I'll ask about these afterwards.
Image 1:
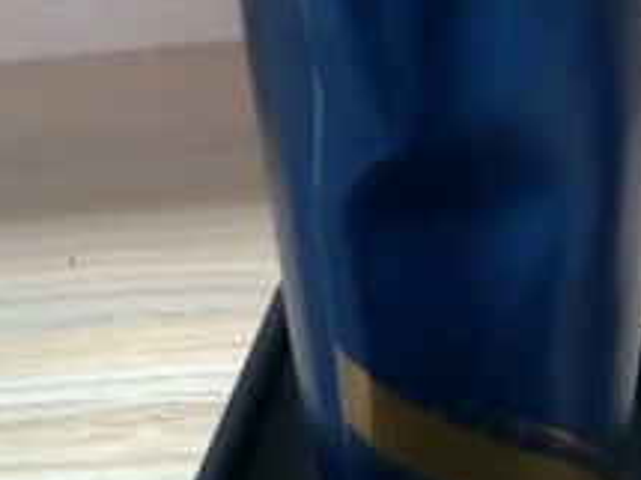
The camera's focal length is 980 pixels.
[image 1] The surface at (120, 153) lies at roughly 36 cm from the camera.
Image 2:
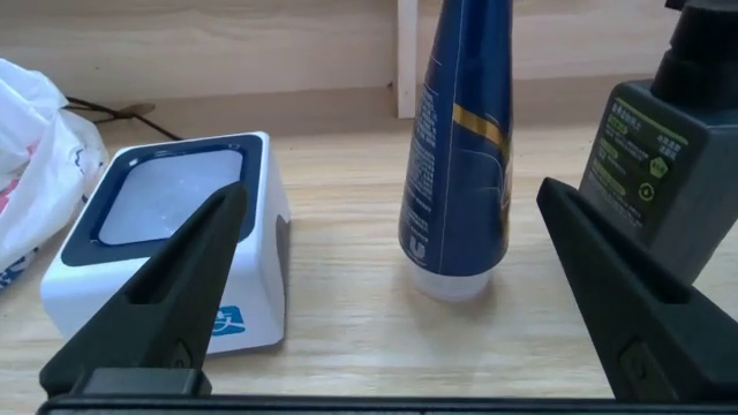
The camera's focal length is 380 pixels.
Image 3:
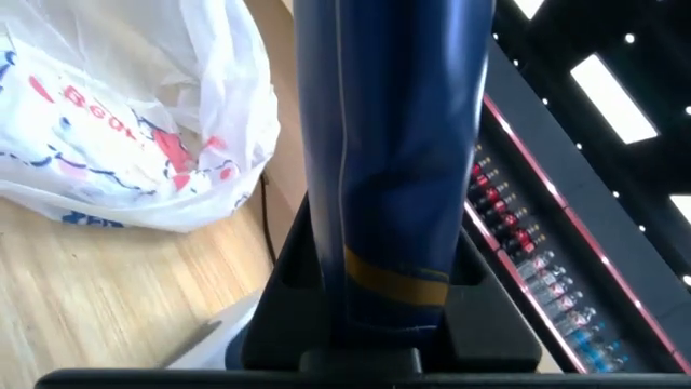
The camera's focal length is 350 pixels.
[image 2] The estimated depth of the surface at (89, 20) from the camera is 45 cm.
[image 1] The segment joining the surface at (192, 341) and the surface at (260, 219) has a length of 6 cm.
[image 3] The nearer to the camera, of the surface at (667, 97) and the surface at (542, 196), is the surface at (542, 196).
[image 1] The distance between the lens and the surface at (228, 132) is 36 cm.
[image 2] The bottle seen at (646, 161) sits 17 cm from the camera.
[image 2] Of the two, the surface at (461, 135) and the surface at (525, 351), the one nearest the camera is the surface at (461, 135).
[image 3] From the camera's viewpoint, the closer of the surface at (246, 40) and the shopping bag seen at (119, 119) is the shopping bag seen at (119, 119).
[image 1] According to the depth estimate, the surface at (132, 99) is 40 cm from the camera.
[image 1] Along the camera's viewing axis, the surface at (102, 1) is 43 cm out.
